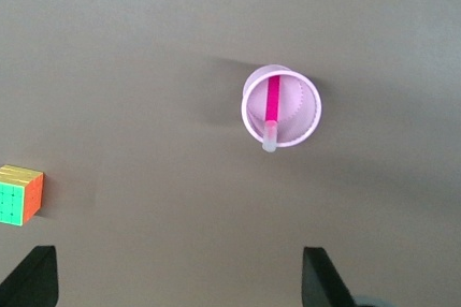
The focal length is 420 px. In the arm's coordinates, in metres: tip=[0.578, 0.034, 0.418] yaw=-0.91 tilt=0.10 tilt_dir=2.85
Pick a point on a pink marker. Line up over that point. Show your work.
Pink marker: pixel (273, 133)
Spot straight below the gripper: (224, 115)
Offset right in the picture ≈ 0.061 m
Offset up in the picture ≈ -0.007 m
Picture right, in the arm's axes = (cos(yaw), sin(yaw)) = (cos(-0.91), sin(-0.91)) = (0.614, -0.790)
Picture up, in the arm's axes = (-sin(yaw), cos(yaw)) = (0.790, 0.614)
Move = offset right × picture right + offset up × picture up = 0.061 × (0.614, -0.790) + (-0.007) × (0.790, 0.614) = (0.032, -0.052) m
Goal = tip + move = (0.578, 0.034) + (0.032, -0.052) = (0.610, -0.018) m
Length of the move = √(0.032² + (-0.052)²) = 0.061 m
Lined up before moving (within 0.02 m)? 0.061 ≥ 0.02, so no
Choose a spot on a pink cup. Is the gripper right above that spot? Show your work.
Pink cup: pixel (300, 122)
Spot straight below the gripper: (224, 115)
Offset right in the picture ≈ 0.098 m
Offset up in the picture ≈ -0.001 m
Picture right, in the arm's axes = (cos(yaw), sin(yaw)) = (cos(-0.91), sin(-0.91)) = (0.614, -0.790)
Picture up, in the arm's axes = (-sin(yaw), cos(yaw)) = (0.790, 0.614)
Move = offset right × picture right + offset up × picture up = 0.098 × (0.614, -0.790) + (-0.001) × (0.790, 0.614) = (0.059, -0.078) m
Goal = tip + move = (0.578, 0.034) + (0.059, -0.078) = (0.637, -0.044) m
Length of the move = √(0.059² + (-0.078)²) = 0.098 m
Lined up (within 0.02 m)? 0.098 ≥ 0.02, so no
